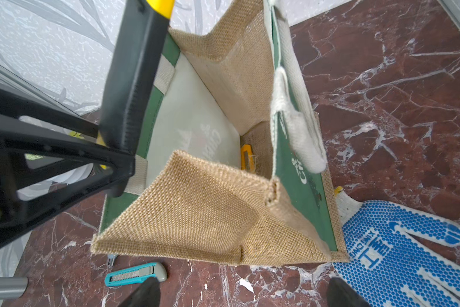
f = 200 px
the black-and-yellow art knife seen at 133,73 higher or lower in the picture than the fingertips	higher
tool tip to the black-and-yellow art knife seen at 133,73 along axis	6.8 cm
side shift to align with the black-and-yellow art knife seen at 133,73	6.6 cm to the left
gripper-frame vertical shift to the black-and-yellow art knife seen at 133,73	8.5 cm up
